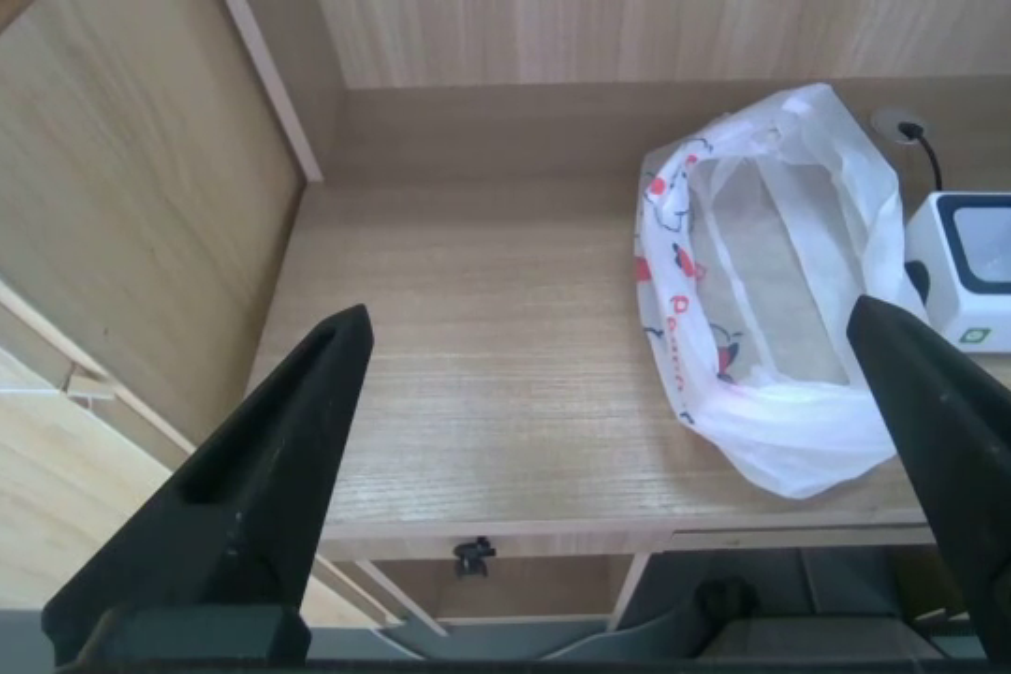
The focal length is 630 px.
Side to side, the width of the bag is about 8.0 inches.
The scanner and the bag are 6.4 inches apart.
